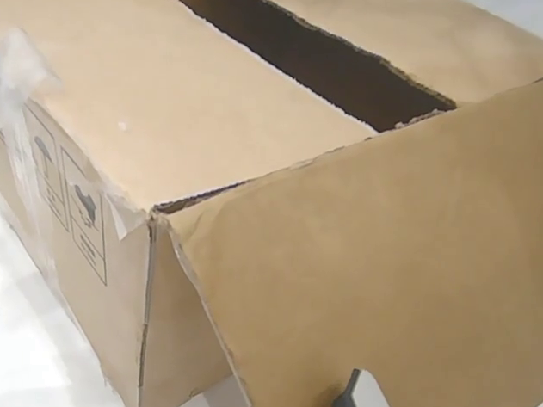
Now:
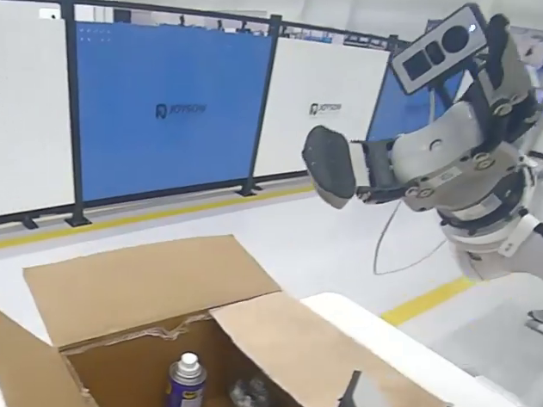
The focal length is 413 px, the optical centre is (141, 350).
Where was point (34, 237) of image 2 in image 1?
out of view
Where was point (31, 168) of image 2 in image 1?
out of view
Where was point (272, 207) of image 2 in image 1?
out of view
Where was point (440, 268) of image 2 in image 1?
hidden
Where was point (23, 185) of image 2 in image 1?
out of view
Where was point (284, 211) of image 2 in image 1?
out of view
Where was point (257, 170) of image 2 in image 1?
out of view
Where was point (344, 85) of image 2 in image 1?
out of view
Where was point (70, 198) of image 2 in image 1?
out of view
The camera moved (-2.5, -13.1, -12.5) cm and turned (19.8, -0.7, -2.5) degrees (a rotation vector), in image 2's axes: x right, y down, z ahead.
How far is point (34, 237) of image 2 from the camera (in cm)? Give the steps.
Match in image 1: out of view, so can't triangulate
Estimated depth: about 240.0 cm
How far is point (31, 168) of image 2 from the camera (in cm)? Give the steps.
Match in image 1: out of view, so can't triangulate
Estimated depth: about 227.3 cm
